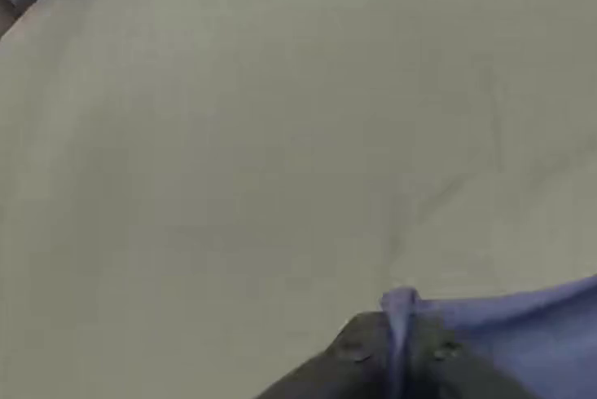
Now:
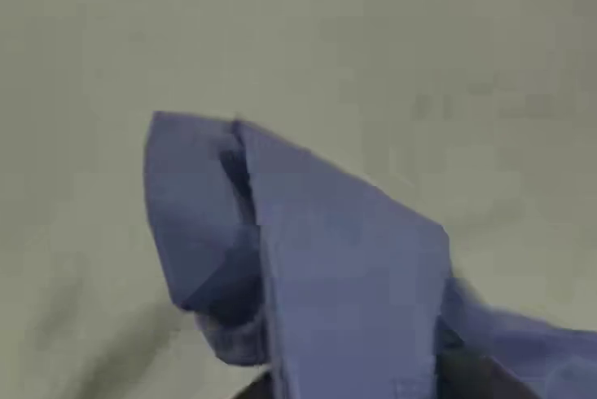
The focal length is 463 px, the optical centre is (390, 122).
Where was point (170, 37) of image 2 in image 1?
[138, 226]
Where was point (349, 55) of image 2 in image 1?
[309, 176]
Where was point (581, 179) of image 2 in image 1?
[589, 247]
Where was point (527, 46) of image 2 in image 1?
[514, 59]
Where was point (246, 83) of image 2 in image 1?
[211, 262]
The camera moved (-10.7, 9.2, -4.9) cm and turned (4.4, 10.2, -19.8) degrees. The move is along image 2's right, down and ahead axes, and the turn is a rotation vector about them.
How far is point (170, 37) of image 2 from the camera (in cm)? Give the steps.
Same point in image 1: (138, 226)
Lens distortion: too large to triangulate
Depth by eye ≈ 33.9 cm
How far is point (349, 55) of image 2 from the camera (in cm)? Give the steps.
Same point in image 1: (309, 176)
Lens distortion: small
Without the rotation = (309, 176) rotated by (-4.4, -10.2, 19.8) degrees = (200, 168)
Parallax in x = 200 - 349 = -149 px
Pixels from centre = 200 - 390 = -190 px
Depth = (focal length · move right - pixels from centre · move ahead) / parallax = (463 · (-10.7) - (-190) · (-4.9)) / (-149) = (-4954.1 - 931) / (-149) = -5885.1 / (-149) = 39.5 cm
